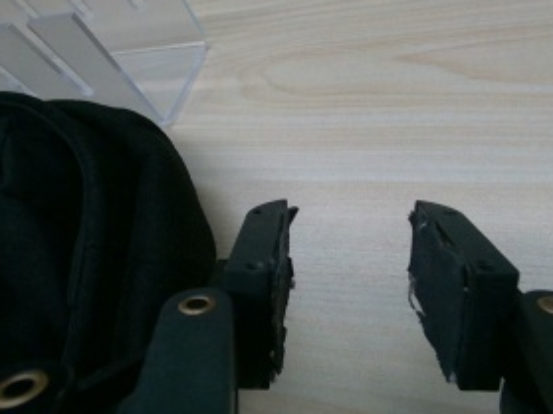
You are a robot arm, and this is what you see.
Input: What distance separates the cap near (x=12, y=268) from the point at (x=46, y=333)?
Output: ~20 mm
Input: What distance separates the point at (x=133, y=214) from the point at (x=494, y=22)?
Output: ~173 mm
Input: What distance separates the point at (x=361, y=311) from the point at (x=98, y=355)?
Output: ~79 mm
